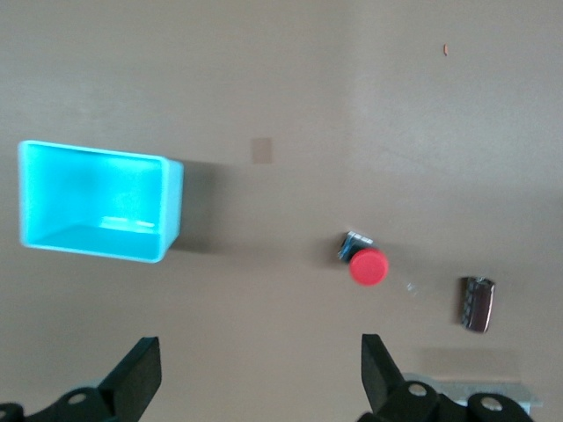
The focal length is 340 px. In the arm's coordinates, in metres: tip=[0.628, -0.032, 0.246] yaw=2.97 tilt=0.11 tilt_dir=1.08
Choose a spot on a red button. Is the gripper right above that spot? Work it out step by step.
Red button: pixel (368, 264)
Spot straight below the gripper: (282, 227)
Offset right in the image: about 0.087 m
Offset up in the image: about -0.021 m
Image right, in the arm's axes = (cos(yaw), sin(yaw)) = (cos(2.97), sin(2.97)) = (-0.985, 0.171)
Image up, in the arm's axes = (-sin(yaw), cos(yaw)) = (-0.171, -0.985)
Move = offset right * image right + offset up * image up = 0.087 * (-0.985, 0.171) + (-0.021) * (-0.171, -0.985) = (-0.082, 0.036) m
Target = tip + move = (0.628, -0.032) + (-0.082, 0.036) = (0.546, 0.004) m
Length of the move = sqrt((-0.082)^2 + 0.036^2) = 0.090 m
Lined up (within 0.02 m)? 0.090 >= 0.02, so no
